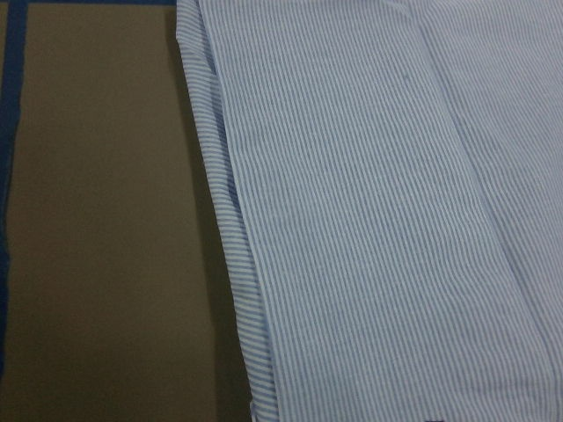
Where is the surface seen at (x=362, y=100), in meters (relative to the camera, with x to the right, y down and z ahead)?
(0.042, -0.058, 0.211)

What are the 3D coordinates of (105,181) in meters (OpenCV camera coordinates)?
(-0.084, -0.015, 0.194)

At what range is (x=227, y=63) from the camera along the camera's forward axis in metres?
0.211

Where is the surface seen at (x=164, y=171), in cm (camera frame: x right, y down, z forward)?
(-5.7, -2.0, 20.0)

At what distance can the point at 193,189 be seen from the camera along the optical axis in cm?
19.9

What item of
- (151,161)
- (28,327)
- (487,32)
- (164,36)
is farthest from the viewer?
(487,32)

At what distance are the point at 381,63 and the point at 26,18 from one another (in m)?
0.188

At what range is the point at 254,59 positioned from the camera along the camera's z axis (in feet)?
0.699

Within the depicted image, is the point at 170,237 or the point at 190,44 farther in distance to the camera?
the point at 190,44

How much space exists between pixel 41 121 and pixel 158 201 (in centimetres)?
6.9

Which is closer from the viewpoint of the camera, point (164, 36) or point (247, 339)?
point (247, 339)

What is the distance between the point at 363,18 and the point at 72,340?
0.718ft

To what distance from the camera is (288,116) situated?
205 mm

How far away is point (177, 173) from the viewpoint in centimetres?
20.0

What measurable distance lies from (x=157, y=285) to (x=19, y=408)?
0.232 ft

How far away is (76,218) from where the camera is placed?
0.187 metres

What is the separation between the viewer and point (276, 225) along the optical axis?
188 mm

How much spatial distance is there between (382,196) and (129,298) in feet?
0.408

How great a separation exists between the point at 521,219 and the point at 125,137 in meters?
0.200

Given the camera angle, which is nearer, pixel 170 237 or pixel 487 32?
pixel 170 237

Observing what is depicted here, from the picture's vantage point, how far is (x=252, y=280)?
0.183 metres

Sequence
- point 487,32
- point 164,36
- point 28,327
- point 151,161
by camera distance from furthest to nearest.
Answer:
point 487,32, point 164,36, point 151,161, point 28,327

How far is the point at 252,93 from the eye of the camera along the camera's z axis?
0.207 m
